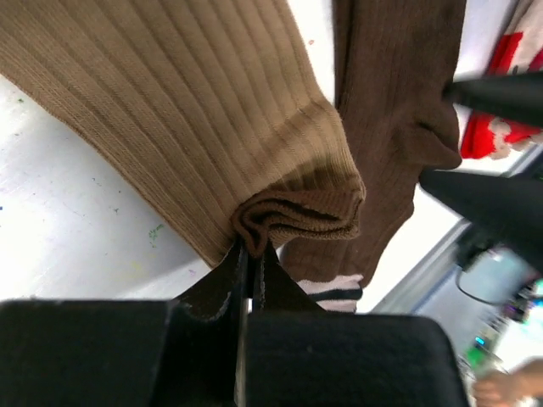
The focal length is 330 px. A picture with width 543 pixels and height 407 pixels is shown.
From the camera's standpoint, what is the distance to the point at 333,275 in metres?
0.19

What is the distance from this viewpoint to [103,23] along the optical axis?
81mm

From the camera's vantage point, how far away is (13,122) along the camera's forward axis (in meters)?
0.09

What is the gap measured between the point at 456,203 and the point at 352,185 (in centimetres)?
4.1

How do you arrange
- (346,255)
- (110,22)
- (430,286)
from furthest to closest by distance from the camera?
1. (430,286)
2. (346,255)
3. (110,22)

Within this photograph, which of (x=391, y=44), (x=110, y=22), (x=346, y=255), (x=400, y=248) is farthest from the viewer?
(x=400, y=248)

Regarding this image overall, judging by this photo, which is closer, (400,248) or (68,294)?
(68,294)

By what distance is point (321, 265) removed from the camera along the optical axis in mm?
185

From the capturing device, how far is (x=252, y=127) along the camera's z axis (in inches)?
4.75

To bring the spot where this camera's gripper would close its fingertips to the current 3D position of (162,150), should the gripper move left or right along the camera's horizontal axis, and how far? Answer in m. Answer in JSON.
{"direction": "left", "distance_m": 0.028}

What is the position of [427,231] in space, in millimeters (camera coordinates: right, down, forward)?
(130, 21, 274)

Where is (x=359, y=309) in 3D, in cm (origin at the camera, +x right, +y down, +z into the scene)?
(7.3, 8.5, 27.3)

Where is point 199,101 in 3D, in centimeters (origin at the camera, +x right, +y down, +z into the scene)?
(-2.2, -3.3, 10.5)

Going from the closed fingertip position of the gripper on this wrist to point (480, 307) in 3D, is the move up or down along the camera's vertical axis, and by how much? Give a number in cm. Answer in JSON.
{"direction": "down", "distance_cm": 16.1}

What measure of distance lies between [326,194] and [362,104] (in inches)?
1.77

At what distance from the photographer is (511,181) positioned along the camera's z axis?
13.3 cm

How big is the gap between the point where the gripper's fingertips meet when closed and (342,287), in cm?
8.7

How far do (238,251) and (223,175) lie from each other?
28 millimetres

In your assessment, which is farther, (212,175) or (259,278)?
(212,175)

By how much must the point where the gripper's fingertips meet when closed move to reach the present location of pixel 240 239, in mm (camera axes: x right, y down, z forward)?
(-6, -4, -14)

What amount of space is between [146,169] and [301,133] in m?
0.06

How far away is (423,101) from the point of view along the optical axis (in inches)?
6.74

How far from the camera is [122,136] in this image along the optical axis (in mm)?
96

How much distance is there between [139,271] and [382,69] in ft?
0.44

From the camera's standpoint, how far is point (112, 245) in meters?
0.12

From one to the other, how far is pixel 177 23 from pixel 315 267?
0.14 metres
